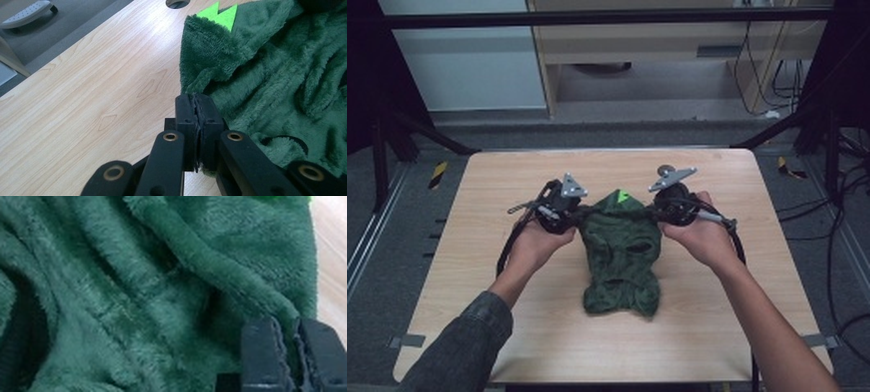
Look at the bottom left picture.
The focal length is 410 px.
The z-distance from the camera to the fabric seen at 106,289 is 12.5 centimeters.
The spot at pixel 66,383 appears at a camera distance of 13.3 centimeters.
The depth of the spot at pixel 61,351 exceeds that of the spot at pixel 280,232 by 4.1 centimeters.
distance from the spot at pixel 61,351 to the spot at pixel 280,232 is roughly 8.4 centimeters
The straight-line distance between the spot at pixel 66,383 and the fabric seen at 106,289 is 3.3 centimeters.
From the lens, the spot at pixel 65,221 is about 14.5 centimeters away.
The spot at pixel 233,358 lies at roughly 10.6 centimeters from the camera.
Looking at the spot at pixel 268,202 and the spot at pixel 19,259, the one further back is the spot at pixel 19,259.
